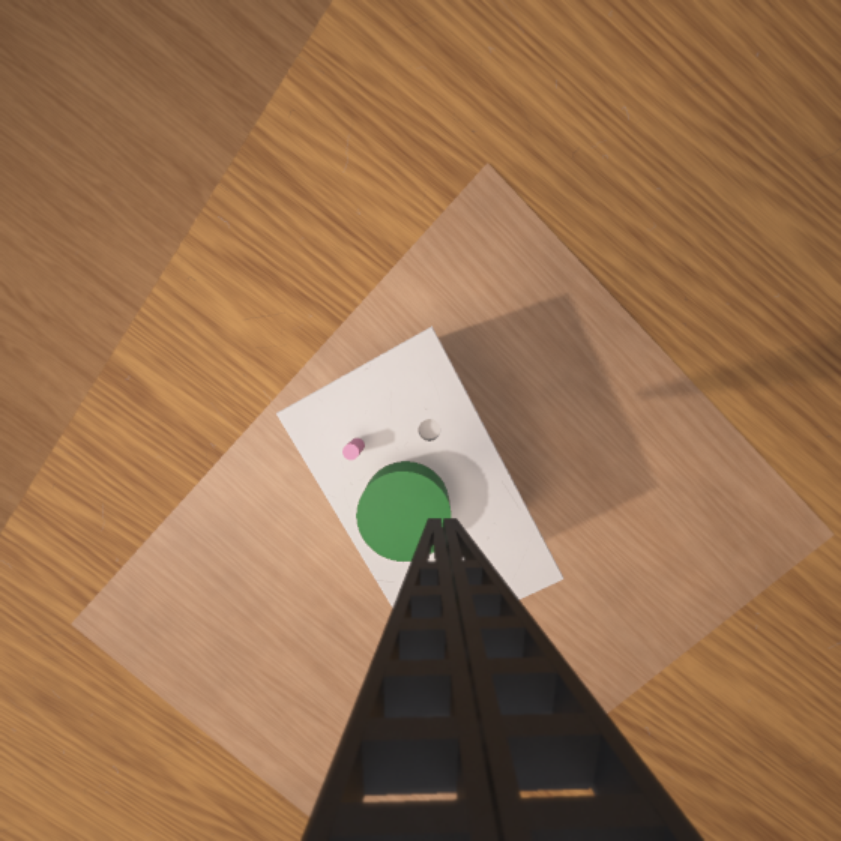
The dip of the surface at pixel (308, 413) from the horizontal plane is 0°.
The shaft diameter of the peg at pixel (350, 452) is 0.7 cm.
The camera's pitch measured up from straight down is 9°.
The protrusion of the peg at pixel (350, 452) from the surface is 1.3 cm.
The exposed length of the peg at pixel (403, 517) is 1.6 cm.
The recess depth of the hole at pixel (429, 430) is 0.5 cm.
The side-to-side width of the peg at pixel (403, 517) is 3.8 cm.
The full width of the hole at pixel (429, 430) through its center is 1.0 cm.
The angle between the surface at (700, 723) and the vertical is 90°.
